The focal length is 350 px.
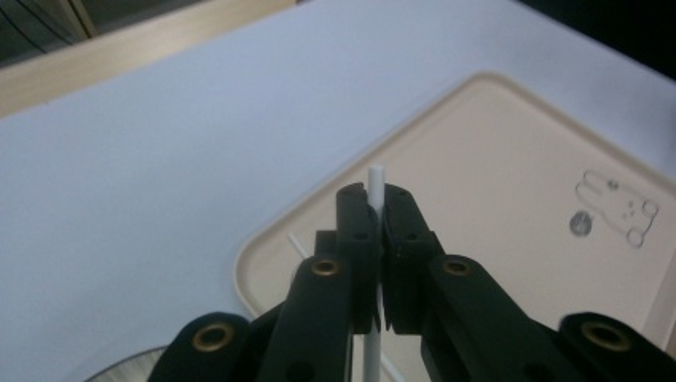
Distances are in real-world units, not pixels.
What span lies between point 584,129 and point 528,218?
0.148 metres

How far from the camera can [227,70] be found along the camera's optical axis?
0.375 metres

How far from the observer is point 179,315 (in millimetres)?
237

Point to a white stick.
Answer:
(377,185)

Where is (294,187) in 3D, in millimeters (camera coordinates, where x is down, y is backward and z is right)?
(-3, -305, -39)

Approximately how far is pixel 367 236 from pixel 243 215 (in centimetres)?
21.9

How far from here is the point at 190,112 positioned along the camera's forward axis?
1.107ft

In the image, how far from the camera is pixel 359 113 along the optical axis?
0.363m

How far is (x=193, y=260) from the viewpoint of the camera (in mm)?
259

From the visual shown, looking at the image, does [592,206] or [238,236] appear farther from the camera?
[592,206]

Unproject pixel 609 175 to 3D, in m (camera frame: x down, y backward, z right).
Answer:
(-0.016, -0.353, 0.279)

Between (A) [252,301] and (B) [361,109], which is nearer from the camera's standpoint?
(A) [252,301]

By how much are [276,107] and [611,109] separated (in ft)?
1.321

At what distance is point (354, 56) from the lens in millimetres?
416

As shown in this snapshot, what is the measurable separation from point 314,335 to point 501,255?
275 mm

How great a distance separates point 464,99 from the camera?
1.284 feet

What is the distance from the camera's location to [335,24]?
446 millimetres

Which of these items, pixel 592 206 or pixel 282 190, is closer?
pixel 282 190
